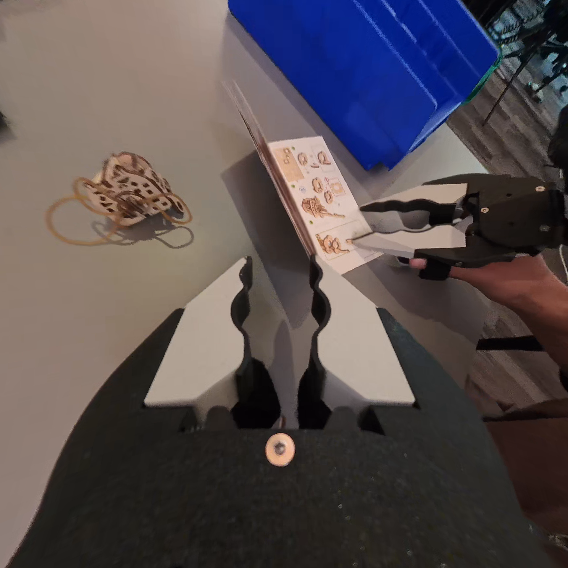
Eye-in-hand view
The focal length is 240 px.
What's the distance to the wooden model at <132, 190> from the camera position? 17 cm.
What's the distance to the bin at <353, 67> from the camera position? 24 cm.
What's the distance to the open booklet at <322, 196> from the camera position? 27 cm.
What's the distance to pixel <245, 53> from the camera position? 29 cm.
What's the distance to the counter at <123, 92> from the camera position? 22 cm.
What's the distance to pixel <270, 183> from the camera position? 25 cm.
